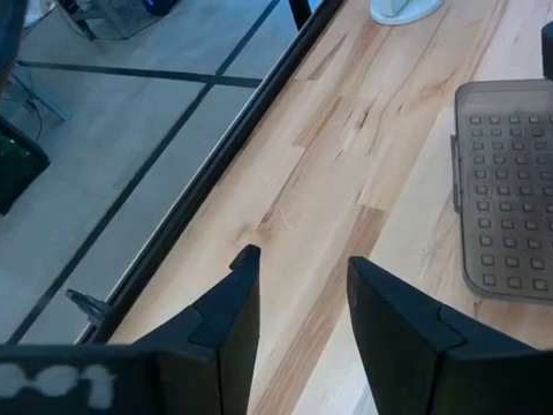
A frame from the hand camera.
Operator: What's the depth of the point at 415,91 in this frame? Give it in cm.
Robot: Roughly 44.8 cm.
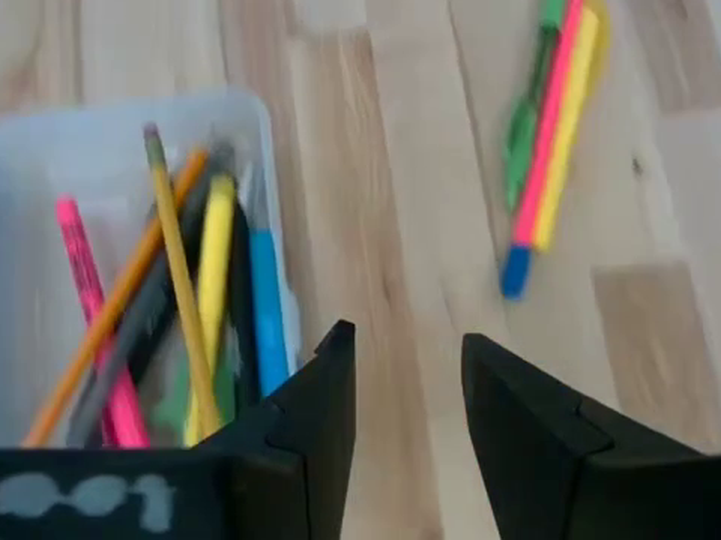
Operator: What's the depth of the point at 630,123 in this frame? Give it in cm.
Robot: Roughly 24.2 cm.
